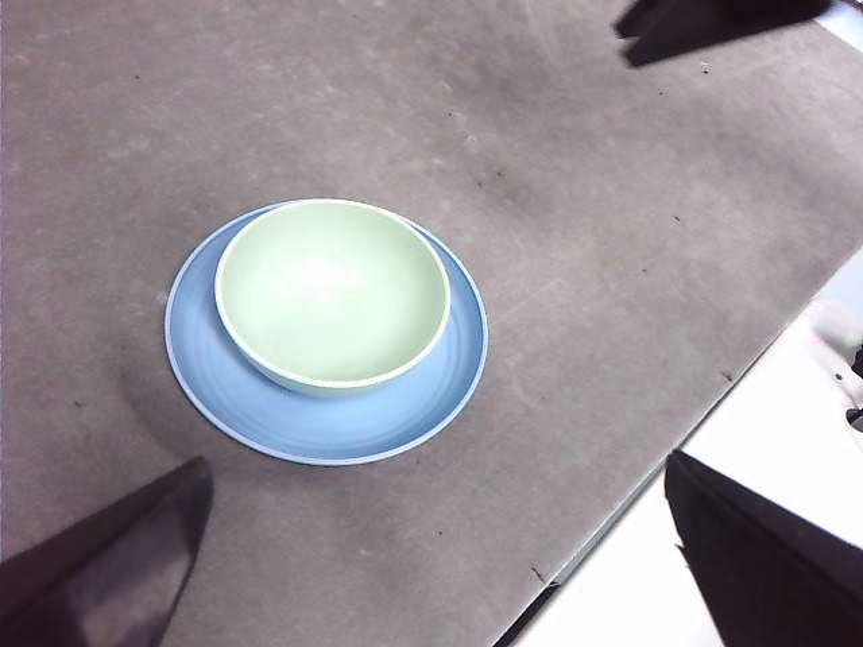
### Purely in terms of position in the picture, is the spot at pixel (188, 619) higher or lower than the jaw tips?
In the picture, the spot at pixel (188, 619) appears lower than the jaw tips.

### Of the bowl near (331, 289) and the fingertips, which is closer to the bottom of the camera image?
The fingertips are nearer the bottom of the camera image than the bowl near (331, 289).

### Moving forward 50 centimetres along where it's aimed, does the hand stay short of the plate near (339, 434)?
no

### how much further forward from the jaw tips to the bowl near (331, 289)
30.0 centimetres more.

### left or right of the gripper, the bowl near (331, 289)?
Pretty sure it's left.

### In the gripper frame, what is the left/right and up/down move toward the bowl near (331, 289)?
It's 7.8 centimetres left and 5.5 centimetres down.

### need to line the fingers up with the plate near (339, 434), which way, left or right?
For the plate near (339, 434), it's left.

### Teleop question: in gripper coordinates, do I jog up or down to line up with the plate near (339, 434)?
Go down.

